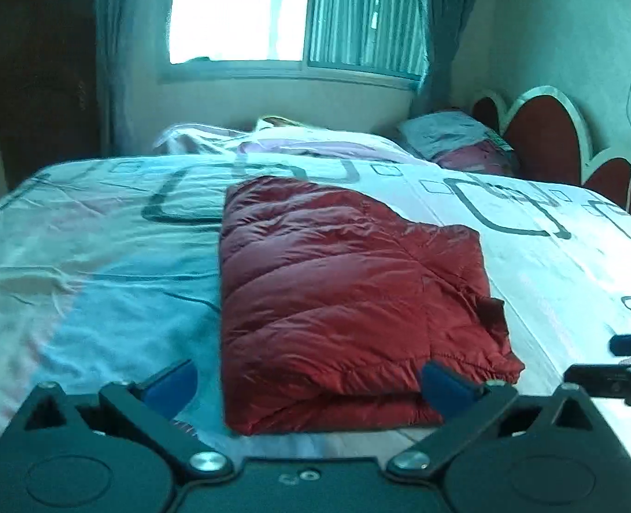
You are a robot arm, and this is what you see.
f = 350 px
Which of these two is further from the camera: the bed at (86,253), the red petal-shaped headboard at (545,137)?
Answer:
The red petal-shaped headboard
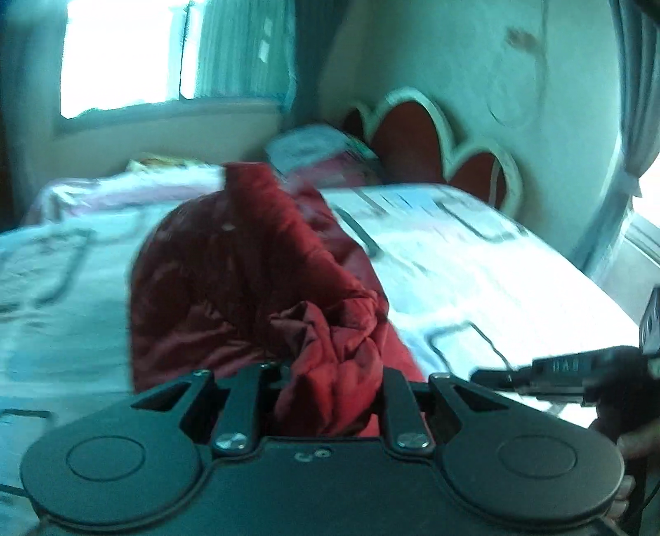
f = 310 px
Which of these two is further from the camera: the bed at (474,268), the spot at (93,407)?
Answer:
The bed at (474,268)
